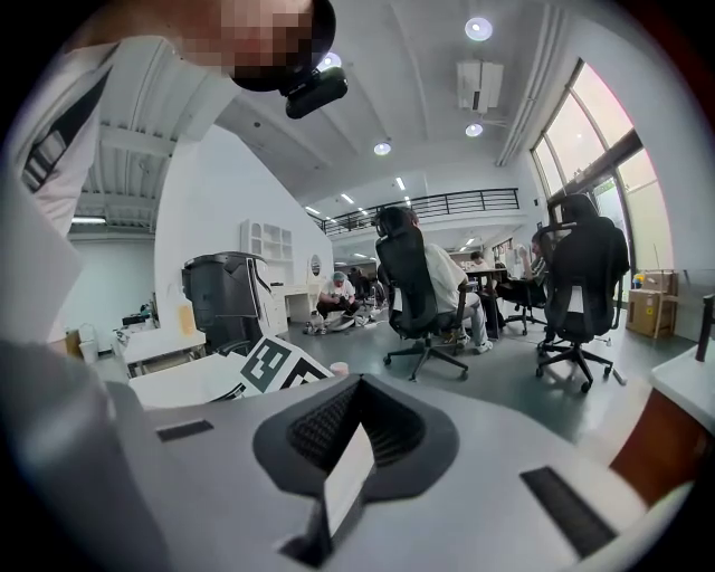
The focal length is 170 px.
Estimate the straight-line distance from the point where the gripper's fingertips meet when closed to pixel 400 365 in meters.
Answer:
1.417

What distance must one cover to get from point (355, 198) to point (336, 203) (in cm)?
104.1

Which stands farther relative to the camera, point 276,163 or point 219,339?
point 276,163

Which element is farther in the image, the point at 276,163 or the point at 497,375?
the point at 276,163

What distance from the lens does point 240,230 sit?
2359mm

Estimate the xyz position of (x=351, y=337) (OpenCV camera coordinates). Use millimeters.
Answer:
(-114, 620, 2187)

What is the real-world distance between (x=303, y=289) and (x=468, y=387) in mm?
2882

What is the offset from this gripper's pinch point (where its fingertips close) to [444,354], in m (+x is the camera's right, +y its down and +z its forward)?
(0.642, 0.426, 1.047)

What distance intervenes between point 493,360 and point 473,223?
217.34 inches

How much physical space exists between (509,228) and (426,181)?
12.104 ft

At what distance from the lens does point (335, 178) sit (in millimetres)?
6331

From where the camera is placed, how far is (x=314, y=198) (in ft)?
22.513

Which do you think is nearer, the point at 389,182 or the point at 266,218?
the point at 266,218

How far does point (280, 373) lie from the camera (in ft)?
0.451

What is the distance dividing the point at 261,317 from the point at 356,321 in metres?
1.603

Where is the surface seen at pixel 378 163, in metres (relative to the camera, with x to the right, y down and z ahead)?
(0.720, -5.056, 5.712)

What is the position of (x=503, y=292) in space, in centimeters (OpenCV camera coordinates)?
(183.3, 1.0, 177.5)

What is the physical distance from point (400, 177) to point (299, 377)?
308.20 inches

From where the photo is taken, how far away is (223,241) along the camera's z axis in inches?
82.51

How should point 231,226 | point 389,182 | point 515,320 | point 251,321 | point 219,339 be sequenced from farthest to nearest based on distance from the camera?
point 389,182
point 231,226
point 515,320
point 251,321
point 219,339

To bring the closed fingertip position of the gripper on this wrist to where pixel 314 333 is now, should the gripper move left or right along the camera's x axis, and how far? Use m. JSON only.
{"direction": "left", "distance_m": 0.666}

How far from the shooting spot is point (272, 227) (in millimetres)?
2784

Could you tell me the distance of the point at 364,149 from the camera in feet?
18.093

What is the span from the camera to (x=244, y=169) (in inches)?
89.73

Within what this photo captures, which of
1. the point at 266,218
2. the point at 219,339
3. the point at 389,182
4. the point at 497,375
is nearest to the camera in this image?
the point at 497,375

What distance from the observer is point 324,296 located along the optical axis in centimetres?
272.5

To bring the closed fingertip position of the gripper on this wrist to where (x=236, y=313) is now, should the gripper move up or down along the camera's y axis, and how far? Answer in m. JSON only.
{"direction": "down", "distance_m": 0.124}
